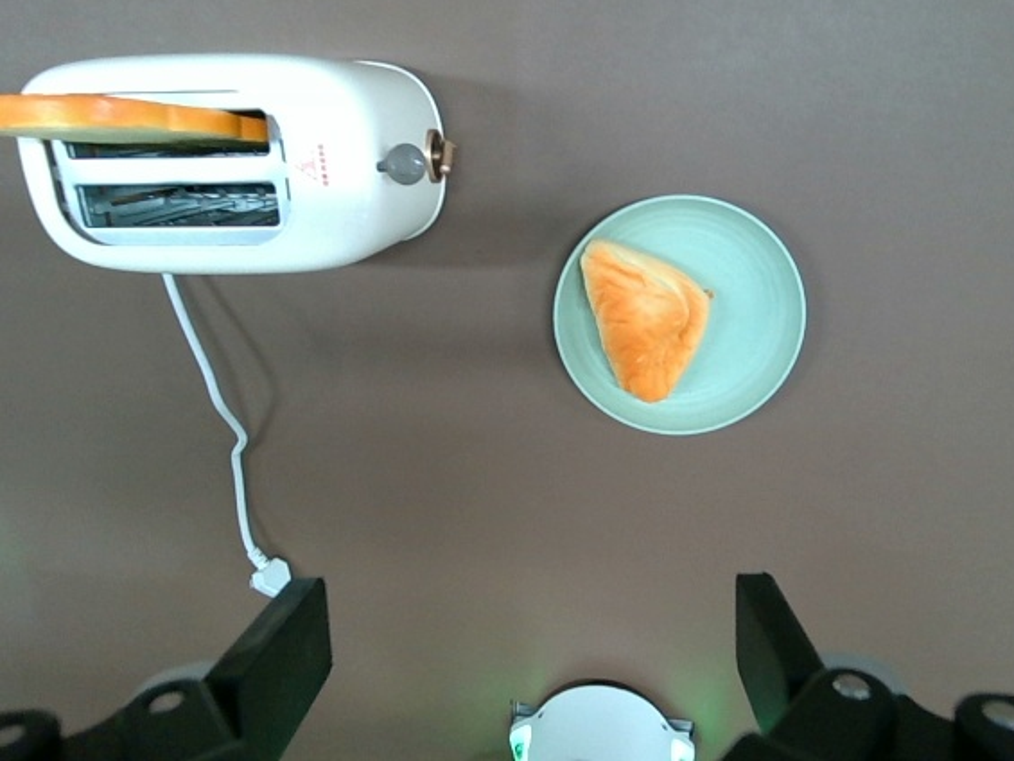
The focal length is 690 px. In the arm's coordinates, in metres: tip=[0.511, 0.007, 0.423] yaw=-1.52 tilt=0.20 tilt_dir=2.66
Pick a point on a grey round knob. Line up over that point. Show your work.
Grey round knob: at (404, 164)
Where the gripper would land: (623, 247)
Gap right in the picture ≈ -0.122 m
Gap up in the picture ≈ 0.073 m
Picture right, in the arm's axes = (cos(yaw), sin(yaw)) = (cos(-1.52), sin(-1.52)) = (0.051, -0.999)
Picture up, in the arm's axes = (-sin(yaw), cos(yaw)) = (0.999, 0.051)
Move = gap right * picture right + gap up * picture up = -0.122 * (0.051, -0.999) + 0.073 * (0.999, 0.051) = (0.067, 0.126) m
New position = tip + move = (0.511, 0.007) + (0.067, 0.126) = (0.578, 0.133) m
Length of the move = sqrt(0.067^2 + 0.126^2) = 0.143 m
Lined up before moving (within 0.02 m)? 0.143 >= 0.02, so no
